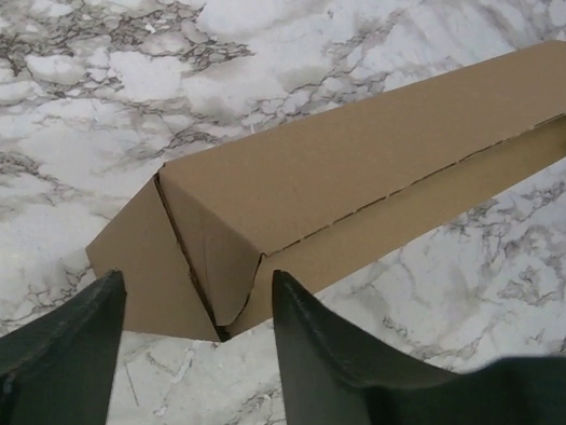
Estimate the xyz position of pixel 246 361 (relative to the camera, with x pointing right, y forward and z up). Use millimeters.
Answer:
(-28, 348, -112)

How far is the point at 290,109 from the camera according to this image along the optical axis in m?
0.414

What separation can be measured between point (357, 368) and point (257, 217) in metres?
0.065

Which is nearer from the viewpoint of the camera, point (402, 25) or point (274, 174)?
point (274, 174)

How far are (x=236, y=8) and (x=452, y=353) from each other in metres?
0.369

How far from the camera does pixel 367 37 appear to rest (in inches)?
18.86

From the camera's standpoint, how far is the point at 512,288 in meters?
0.514

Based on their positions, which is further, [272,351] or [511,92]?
[272,351]

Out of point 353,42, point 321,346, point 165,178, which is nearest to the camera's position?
point 321,346

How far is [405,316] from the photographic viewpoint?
434 millimetres

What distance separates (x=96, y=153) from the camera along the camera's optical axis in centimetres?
31.9

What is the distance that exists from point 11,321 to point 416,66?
17.52 inches

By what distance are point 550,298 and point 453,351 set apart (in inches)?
6.31

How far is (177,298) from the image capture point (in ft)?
0.547

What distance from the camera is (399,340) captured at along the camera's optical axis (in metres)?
0.425

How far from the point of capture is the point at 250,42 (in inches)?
16.00

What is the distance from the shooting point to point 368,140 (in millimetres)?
174

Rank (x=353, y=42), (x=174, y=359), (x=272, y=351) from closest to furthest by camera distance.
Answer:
(x=174, y=359), (x=272, y=351), (x=353, y=42)

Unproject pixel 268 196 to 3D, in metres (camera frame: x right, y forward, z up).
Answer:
(-0.005, 0.141, 0.005)

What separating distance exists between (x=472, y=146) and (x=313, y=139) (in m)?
0.055

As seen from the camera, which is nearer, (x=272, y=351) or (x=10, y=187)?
(x=10, y=187)

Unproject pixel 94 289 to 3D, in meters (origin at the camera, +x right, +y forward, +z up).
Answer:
(-0.050, 0.117, -0.020)

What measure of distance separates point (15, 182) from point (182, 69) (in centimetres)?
15.6
